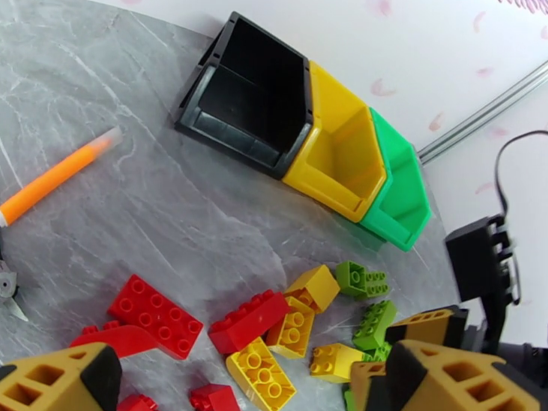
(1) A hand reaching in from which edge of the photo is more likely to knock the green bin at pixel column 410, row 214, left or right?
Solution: Right.
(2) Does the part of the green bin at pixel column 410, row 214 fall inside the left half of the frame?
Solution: No.
